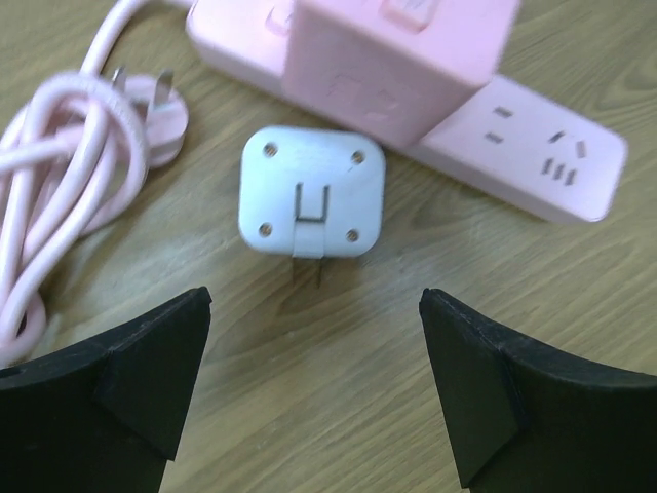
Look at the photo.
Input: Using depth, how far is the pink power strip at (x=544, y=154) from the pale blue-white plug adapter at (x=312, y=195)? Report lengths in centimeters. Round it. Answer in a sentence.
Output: The direct distance between the pink power strip at (x=544, y=154) and the pale blue-white plug adapter at (x=312, y=195) works out to 11 cm.
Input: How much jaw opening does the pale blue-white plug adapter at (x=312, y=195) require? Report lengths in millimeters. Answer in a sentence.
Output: To grasp the pale blue-white plug adapter at (x=312, y=195), the gripper must open about 66 mm.
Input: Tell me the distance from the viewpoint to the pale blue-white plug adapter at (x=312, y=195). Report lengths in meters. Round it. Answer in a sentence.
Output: Looking through the camera, the pale blue-white plug adapter at (x=312, y=195) is about 0.18 m away.
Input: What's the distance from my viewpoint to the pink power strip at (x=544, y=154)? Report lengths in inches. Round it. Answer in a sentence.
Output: The pink power strip at (x=544, y=154) has a depth from the camera of 7 in.
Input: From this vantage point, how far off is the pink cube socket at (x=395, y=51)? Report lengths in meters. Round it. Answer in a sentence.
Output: The distance from the camera to the pink cube socket at (x=395, y=51) is 0.11 m.
